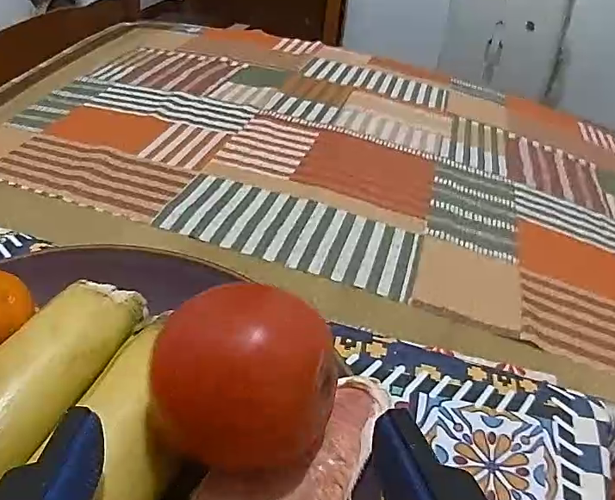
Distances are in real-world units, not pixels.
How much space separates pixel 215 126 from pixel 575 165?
641 millimetres

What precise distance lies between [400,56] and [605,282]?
152.4 centimetres

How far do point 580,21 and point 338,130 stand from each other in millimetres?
1415

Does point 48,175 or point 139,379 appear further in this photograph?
point 48,175

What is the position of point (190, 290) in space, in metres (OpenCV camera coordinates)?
(-0.046, 0.016, 0.206)

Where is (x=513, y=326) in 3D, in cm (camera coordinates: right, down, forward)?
(21.8, 7.6, 52.7)

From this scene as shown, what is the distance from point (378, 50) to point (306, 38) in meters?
0.702

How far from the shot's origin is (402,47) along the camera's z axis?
6.278 ft

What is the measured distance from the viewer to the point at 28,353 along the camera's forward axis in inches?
5.63

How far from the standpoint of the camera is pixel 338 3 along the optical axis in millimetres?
1859

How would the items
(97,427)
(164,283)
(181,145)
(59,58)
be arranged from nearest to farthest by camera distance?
(97,427) → (164,283) → (181,145) → (59,58)

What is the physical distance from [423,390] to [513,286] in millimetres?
416

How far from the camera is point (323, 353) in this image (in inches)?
4.99

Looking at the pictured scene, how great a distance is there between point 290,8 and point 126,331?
2.603m

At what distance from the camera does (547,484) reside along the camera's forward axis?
17.9 centimetres

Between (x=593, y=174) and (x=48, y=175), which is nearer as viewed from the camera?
(x=48, y=175)

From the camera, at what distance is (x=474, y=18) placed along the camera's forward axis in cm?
145.7

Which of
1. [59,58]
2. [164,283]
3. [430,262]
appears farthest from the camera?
[59,58]

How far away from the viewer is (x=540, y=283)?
1.940ft

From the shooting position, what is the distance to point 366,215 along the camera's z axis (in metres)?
0.646

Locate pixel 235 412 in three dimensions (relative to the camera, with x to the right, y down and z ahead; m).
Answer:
(-0.016, 0.037, 0.118)

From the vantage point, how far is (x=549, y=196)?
77.0 cm

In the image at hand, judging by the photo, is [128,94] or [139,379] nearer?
[139,379]
